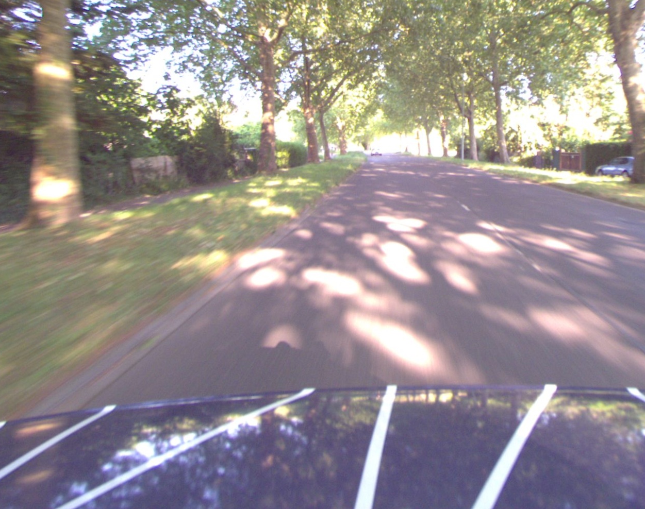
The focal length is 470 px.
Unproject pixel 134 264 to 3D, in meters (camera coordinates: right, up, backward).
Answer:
(-2.22, -0.06, -6.30)

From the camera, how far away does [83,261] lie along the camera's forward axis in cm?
682

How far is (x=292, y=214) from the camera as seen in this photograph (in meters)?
10.9

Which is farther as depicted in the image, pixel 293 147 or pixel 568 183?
pixel 293 147

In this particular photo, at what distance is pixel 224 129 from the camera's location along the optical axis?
102ft

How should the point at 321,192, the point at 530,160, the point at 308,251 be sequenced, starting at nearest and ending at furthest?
the point at 308,251 < the point at 321,192 < the point at 530,160

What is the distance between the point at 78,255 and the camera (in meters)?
7.15

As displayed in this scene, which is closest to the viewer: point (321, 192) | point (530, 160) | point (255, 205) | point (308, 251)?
point (308, 251)

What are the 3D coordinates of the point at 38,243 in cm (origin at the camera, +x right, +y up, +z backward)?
(-427, 27, -809)

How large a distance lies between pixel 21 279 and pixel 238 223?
3813 millimetres

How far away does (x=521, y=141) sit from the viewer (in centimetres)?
4283

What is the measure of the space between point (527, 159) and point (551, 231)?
38.3 m

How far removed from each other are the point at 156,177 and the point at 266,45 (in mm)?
8209

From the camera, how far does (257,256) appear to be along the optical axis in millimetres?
7502

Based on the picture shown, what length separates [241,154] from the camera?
32972 millimetres

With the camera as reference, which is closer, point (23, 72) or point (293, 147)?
point (23, 72)

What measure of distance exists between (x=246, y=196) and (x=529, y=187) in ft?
31.8

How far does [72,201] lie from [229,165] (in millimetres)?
25281

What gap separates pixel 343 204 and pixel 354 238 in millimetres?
4790

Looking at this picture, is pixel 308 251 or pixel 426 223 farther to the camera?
pixel 426 223

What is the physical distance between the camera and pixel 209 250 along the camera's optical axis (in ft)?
23.9

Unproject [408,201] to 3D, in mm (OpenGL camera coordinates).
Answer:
(2531, 1508, -13301)

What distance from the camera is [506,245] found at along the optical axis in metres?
7.42
